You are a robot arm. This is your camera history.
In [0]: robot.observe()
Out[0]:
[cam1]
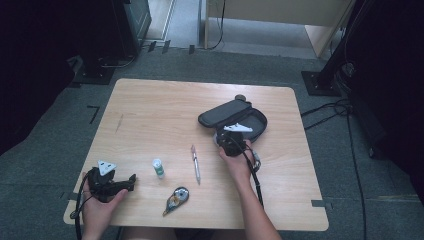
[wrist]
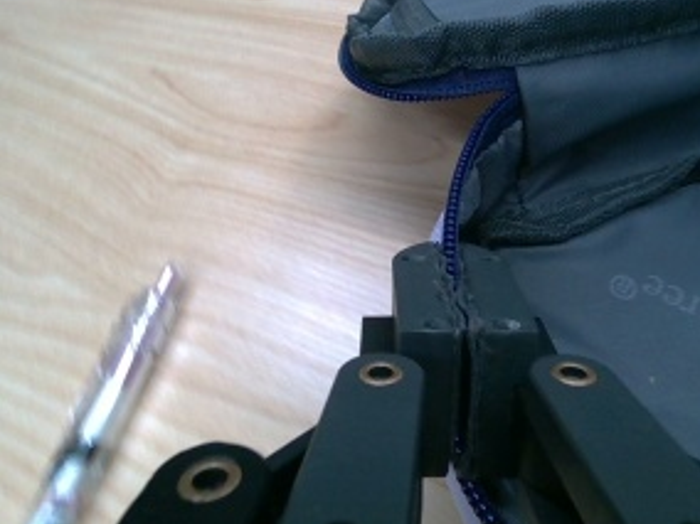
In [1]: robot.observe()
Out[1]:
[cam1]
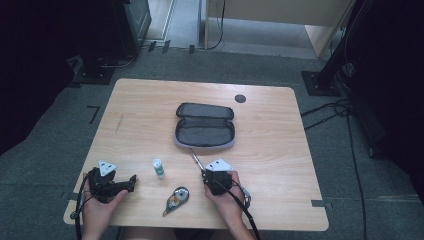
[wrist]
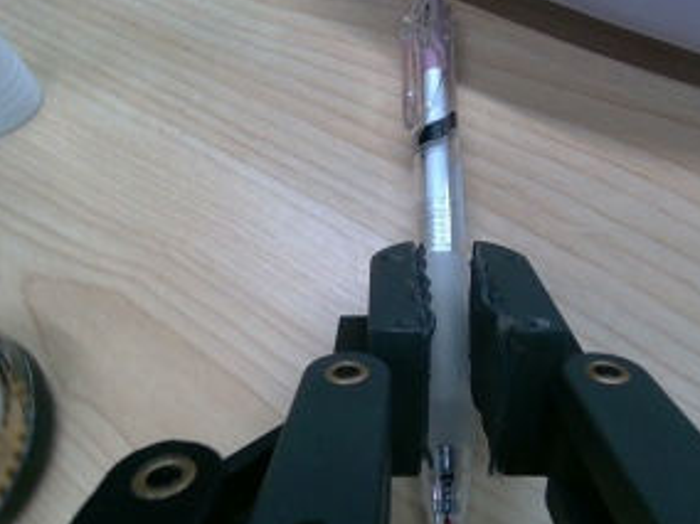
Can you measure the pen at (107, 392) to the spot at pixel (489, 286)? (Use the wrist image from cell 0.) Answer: 12.4 centimeters.
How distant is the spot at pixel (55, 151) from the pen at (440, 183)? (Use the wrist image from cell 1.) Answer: 10.9 centimeters.
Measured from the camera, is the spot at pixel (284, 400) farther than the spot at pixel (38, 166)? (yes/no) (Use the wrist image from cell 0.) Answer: No.
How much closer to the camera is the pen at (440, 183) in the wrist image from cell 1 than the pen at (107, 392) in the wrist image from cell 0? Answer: 4.8 centimeters.
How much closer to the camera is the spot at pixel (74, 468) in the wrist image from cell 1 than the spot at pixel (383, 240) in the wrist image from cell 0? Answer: 5.3 centimeters.
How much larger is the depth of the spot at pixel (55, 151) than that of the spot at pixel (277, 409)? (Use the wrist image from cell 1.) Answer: 4.4 centimeters.
